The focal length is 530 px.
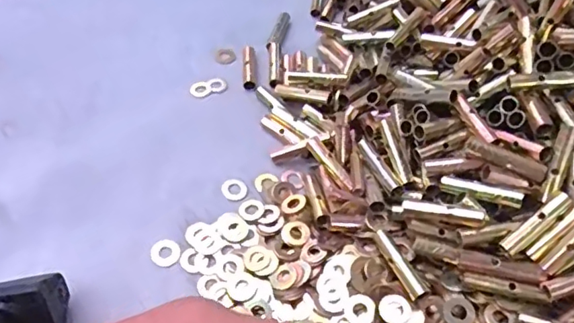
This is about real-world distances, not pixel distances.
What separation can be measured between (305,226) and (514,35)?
0.177 meters

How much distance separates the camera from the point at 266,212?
34.0 centimetres

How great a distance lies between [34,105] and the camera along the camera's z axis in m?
0.371

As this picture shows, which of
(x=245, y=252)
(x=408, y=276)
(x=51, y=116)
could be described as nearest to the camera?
(x=408, y=276)

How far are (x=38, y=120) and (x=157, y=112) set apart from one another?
8.0cm

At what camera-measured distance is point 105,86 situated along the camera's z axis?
400mm

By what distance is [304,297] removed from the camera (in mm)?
301

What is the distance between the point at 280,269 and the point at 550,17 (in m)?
0.224

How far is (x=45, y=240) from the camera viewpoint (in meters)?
0.319

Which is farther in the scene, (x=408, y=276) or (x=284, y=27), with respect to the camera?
(x=284, y=27)

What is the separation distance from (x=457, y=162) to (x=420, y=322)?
92mm

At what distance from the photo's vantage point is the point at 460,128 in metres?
0.322

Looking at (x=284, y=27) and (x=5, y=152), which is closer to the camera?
(x=5, y=152)

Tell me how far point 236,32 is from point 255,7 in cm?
4.0

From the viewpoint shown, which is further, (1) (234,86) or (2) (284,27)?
(2) (284,27)

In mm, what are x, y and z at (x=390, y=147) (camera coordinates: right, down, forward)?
(64, -9, 331)

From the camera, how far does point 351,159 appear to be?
13.51 inches

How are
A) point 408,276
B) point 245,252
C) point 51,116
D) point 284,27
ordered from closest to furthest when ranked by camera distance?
1. point 408,276
2. point 245,252
3. point 51,116
4. point 284,27

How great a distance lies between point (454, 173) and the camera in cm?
30.6

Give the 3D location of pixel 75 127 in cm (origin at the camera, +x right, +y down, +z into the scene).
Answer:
(-14.5, -2.3, 36.7)

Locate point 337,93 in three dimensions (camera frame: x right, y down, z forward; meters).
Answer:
(0.037, -0.049, 0.389)

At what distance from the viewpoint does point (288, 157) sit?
362 mm
